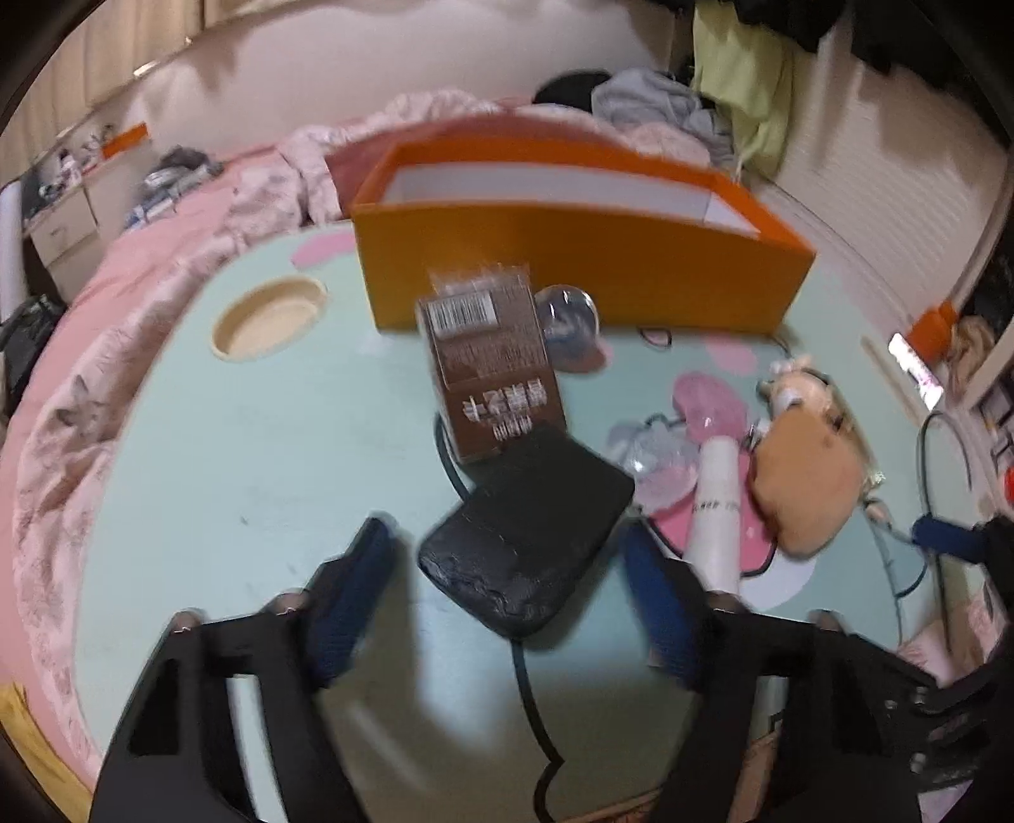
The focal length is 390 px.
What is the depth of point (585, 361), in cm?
17.7
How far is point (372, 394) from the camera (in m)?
0.160
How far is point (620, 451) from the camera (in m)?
0.144
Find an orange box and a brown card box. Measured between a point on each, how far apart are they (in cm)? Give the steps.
Orange box: at (667, 244), depth ≈ 15.0 cm
Brown card box: at (494, 378), depth ≈ 12.6 cm
Gap across the image ≈ 10.0 cm
Depth gap = 15.0 - 12.6 = 2.4 cm
Distance = √(gap across the image² + depth gap²) = √(10.0² + 2.4²) = 10.3 cm
